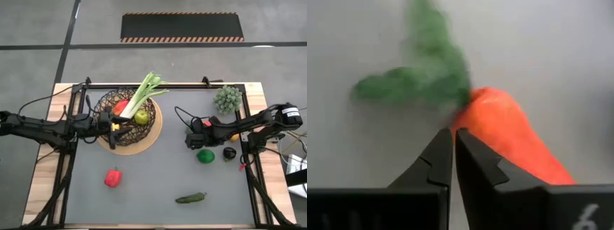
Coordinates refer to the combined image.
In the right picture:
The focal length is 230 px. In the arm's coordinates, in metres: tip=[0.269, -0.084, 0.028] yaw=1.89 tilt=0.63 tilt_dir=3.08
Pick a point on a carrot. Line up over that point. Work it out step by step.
Carrot: at (511, 142)
Going straight down, the gripper lands at: (433, 143)
Offset right in the image ≈ 0.046 m
Offset up in the image ≈ -0.001 m
Image right, in the arm's axes = (cos(yaw), sin(yaw)) = (cos(1.89), sin(1.89)) = (-0.314, 0.949)
Image up, in the arm's axes = (-sin(yaw), cos(yaw)) = (-0.949, -0.314)
Move = offset right × image right + offset up × image up = 0.046 × (-0.314, 0.949) + (-0.001) × (-0.949, -0.314) = (-0.013, 0.044) m
Target = tip + move = (0.269, -0.084) + (-0.013, 0.044) = (0.256, -0.040) m
Length of the move = √((-0.013)² + 0.044²) = 0.046 m
Lined up before moving (within 0.02 m)? 0.046 ≥ 0.02, so no
